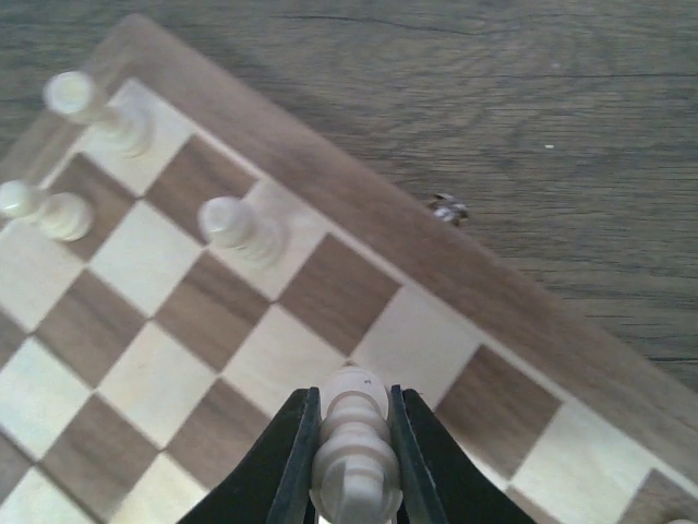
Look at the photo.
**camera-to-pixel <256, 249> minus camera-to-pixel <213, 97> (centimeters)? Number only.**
-3.1

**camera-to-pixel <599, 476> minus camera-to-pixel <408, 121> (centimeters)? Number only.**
-4.6

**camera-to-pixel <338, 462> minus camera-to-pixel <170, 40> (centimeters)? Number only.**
-8.0

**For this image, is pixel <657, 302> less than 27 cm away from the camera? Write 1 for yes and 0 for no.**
1

